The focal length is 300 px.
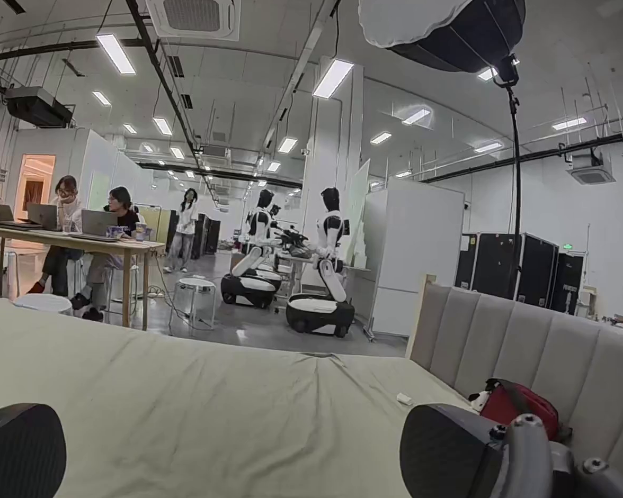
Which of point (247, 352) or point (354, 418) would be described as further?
point (247, 352)

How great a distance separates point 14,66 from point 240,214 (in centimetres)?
734.9

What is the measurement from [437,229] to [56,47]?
20.260 feet

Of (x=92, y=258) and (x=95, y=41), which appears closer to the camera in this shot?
(x=92, y=258)

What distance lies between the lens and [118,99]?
6.796m

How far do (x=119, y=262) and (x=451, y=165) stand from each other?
9.144 m

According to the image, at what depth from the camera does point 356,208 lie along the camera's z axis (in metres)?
3.890

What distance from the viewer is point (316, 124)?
6.155 meters

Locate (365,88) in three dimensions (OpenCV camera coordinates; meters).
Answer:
(1.496, -3.854, 6.743)

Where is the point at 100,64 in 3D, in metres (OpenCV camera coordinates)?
(-4.977, -4.859, 5.386)

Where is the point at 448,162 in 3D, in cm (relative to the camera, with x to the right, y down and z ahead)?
(431.1, -260.5, 863.9)

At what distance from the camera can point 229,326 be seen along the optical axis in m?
2.834

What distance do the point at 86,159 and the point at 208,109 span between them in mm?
3949

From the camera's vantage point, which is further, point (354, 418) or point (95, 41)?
point (95, 41)

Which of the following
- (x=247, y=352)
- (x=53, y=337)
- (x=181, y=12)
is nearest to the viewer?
(x=53, y=337)

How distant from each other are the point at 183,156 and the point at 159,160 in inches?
28.62

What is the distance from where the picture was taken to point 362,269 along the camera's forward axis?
3701 millimetres

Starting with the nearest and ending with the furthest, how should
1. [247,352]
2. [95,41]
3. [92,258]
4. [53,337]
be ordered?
[53,337]
[247,352]
[92,258]
[95,41]

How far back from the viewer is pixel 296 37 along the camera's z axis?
5167 mm

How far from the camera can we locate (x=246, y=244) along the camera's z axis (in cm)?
414.0

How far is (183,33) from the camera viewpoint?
2.756 m

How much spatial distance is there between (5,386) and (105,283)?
7.021 feet

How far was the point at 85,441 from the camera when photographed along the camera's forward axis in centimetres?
36.4
